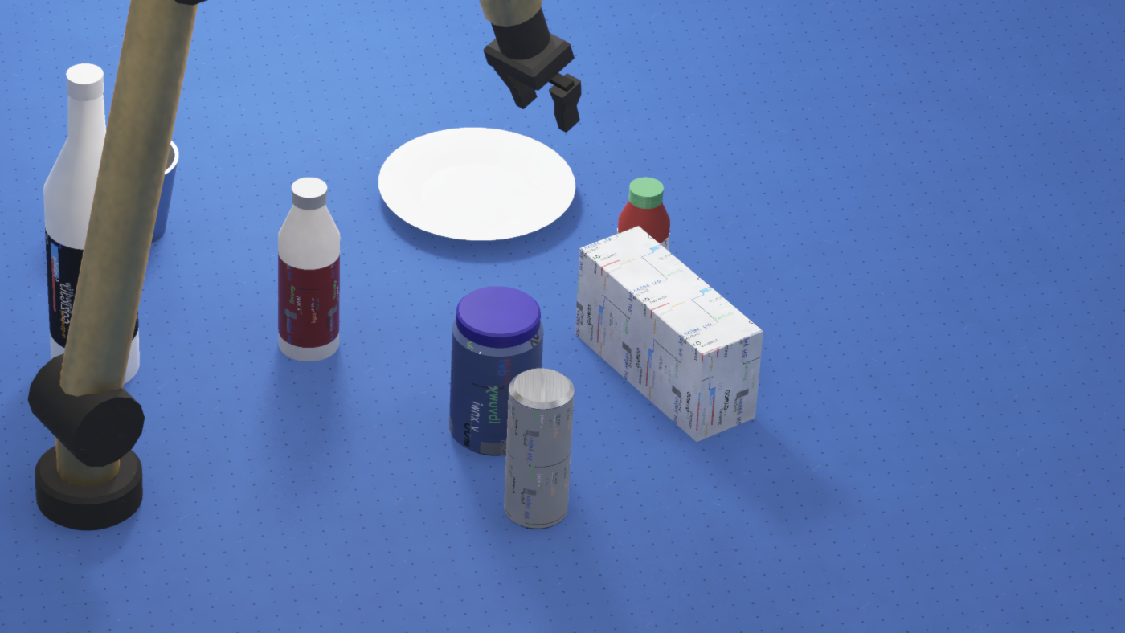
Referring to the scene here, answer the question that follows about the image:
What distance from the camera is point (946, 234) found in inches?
142.61

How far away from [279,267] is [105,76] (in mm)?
469

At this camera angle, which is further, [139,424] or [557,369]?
[557,369]

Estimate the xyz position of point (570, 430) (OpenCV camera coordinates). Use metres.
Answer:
(0.007, 0.094, 3.215)

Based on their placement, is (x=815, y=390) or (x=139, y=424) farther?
(x=815, y=390)

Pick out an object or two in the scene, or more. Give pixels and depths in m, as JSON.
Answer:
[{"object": "plate", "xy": [476, 184], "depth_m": 3.648}, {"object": "can", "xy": [538, 448], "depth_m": 3.202}]

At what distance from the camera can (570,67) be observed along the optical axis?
12.532ft

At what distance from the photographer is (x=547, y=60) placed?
3281 millimetres

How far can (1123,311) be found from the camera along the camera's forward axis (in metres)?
3.54

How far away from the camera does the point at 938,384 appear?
11.286ft

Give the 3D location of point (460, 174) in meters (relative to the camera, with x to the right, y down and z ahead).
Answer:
(-0.095, -0.132, 3.659)

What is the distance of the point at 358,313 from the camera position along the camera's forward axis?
11.440ft

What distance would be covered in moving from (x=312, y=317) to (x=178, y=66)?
16.39 inches

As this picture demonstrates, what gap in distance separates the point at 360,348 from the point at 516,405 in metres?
0.30

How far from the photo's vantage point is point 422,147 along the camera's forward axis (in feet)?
12.05

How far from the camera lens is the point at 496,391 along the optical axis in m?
3.29

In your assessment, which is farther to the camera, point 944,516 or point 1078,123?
point 1078,123

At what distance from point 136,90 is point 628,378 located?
1.932 feet
